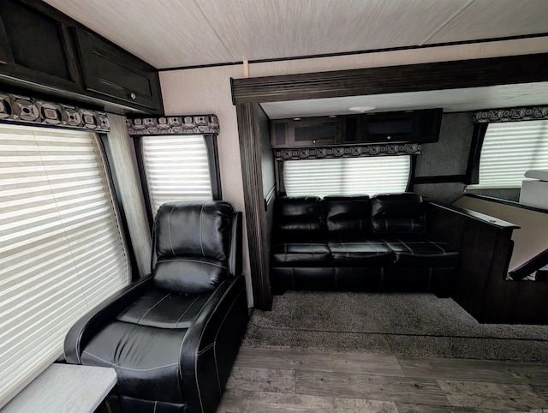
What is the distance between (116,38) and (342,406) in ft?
9.04

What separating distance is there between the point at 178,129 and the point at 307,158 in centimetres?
179

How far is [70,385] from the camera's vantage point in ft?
3.39

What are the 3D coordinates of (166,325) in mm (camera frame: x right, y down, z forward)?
(-696, 768, 1280)

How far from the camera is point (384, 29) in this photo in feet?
4.25

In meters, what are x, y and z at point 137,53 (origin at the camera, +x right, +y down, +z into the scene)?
(-1.01, -1.13, 1.46)

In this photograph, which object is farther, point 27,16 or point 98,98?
point 98,98

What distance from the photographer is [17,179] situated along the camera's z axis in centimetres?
111

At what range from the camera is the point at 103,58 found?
1.23 meters

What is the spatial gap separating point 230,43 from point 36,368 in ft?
7.75

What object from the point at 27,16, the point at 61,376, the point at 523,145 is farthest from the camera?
the point at 523,145

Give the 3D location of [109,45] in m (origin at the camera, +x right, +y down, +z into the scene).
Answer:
(-1.05, -1.03, 1.26)

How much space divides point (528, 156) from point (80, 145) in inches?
200

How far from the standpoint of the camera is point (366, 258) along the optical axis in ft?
7.09

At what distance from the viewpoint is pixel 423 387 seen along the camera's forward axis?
1.35 metres

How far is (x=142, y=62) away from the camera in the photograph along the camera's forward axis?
157 centimetres

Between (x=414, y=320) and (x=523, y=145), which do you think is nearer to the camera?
(x=414, y=320)

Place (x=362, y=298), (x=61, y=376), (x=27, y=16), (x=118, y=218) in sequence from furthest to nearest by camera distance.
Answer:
(x=362, y=298) > (x=118, y=218) > (x=61, y=376) > (x=27, y=16)

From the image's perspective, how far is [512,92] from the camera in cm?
189

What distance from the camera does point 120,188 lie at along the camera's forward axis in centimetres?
177

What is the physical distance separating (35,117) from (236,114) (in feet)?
4.06

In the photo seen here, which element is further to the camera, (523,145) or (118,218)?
(523,145)

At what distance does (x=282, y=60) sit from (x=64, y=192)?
1.90 metres
